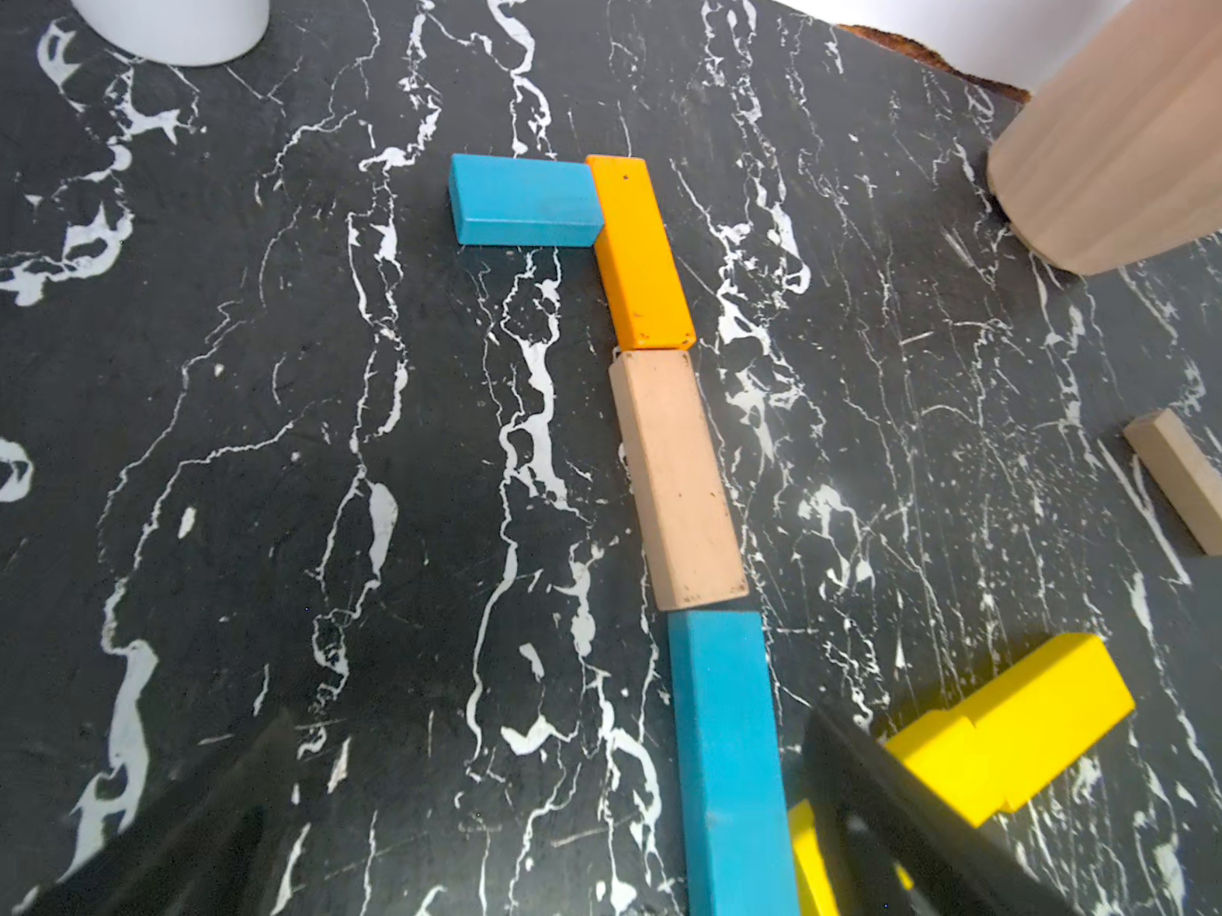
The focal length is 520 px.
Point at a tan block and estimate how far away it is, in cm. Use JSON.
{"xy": [688, 532], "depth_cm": 18.3}
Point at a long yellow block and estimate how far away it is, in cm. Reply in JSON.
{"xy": [988, 749], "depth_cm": 18.9}
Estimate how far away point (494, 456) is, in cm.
18.6
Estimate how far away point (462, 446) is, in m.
0.184
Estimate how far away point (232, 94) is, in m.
0.200
